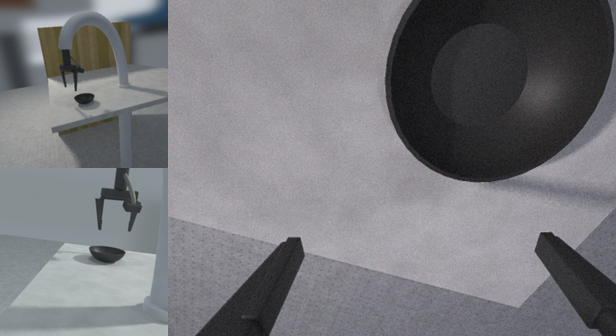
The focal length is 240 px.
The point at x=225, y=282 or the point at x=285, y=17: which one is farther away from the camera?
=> the point at x=225, y=282
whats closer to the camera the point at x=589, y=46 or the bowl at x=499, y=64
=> the point at x=589, y=46
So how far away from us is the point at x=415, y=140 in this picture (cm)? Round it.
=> roughly 15 cm
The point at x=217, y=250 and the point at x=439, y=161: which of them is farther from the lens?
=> the point at x=217, y=250
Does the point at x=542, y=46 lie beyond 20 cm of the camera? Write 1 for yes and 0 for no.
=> 0
